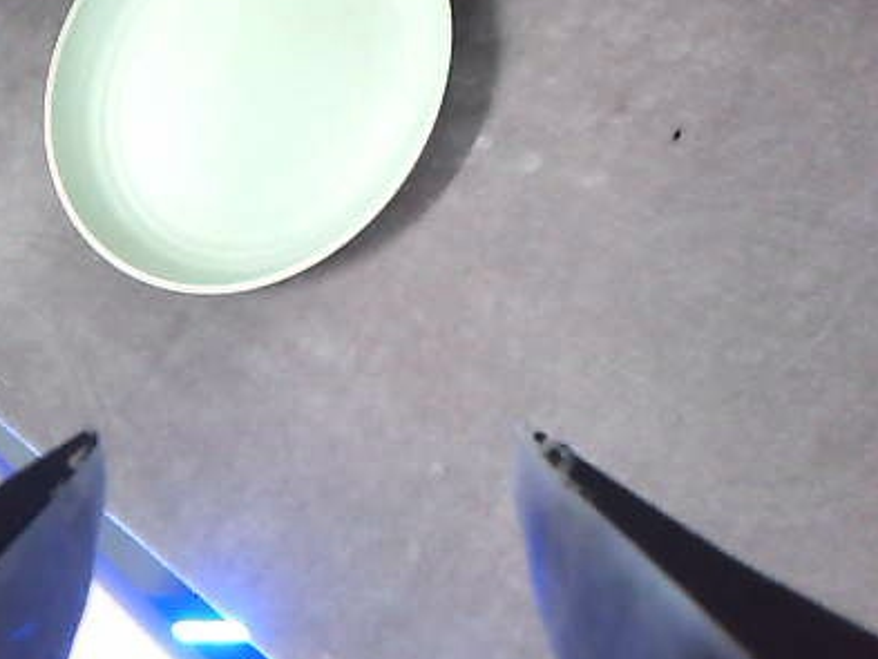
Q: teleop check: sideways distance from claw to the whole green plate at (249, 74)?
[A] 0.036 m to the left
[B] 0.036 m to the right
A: A
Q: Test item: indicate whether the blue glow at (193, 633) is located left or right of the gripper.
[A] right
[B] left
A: B
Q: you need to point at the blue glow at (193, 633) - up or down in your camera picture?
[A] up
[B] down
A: B
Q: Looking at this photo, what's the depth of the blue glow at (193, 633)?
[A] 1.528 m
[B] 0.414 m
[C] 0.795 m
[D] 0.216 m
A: B
